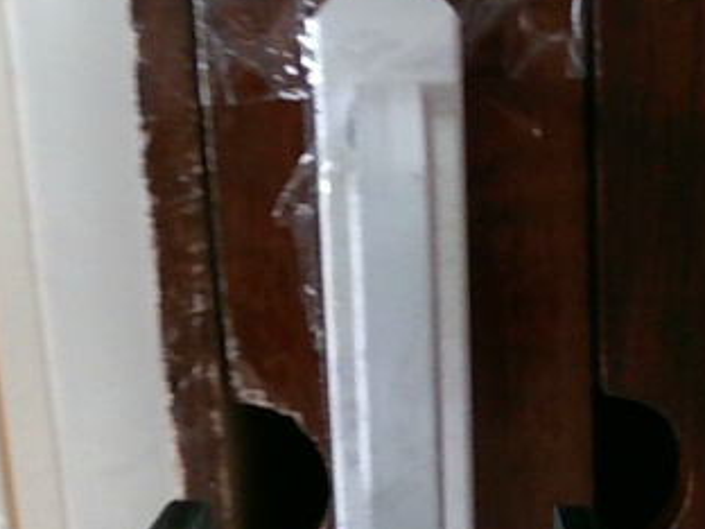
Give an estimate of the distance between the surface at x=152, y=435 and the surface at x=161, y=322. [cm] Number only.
3.2

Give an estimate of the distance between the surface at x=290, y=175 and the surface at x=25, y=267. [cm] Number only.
6.6

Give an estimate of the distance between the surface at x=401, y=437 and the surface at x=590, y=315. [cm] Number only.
5.0

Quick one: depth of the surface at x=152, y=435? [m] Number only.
0.210

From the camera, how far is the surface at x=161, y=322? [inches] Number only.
7.6

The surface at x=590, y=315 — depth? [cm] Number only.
19.2

